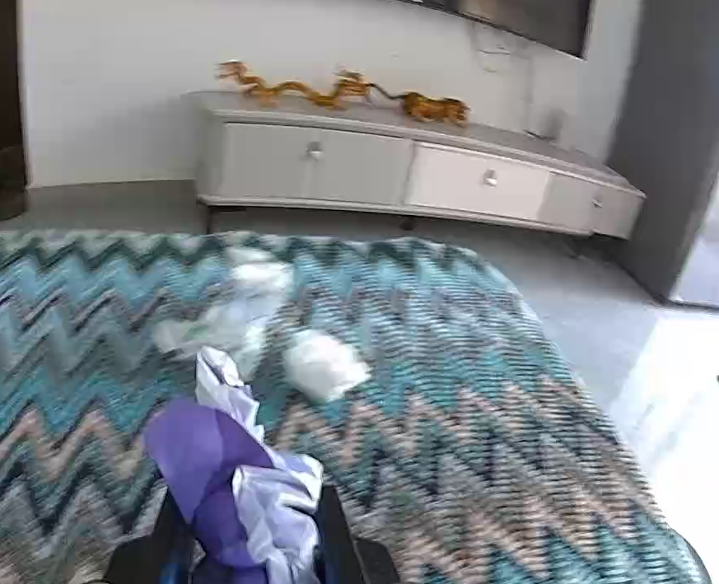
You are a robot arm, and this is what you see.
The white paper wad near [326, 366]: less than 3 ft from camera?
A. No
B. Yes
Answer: B
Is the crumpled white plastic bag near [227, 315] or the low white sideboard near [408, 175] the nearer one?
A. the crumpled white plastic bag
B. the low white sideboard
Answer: A
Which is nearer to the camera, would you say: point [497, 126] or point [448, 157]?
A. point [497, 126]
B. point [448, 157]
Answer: B
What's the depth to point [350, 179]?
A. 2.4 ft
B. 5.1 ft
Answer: B
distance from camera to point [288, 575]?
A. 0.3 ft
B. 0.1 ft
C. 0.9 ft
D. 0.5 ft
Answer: A
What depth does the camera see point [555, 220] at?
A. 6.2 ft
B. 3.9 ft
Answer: A
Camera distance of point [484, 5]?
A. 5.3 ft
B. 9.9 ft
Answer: A
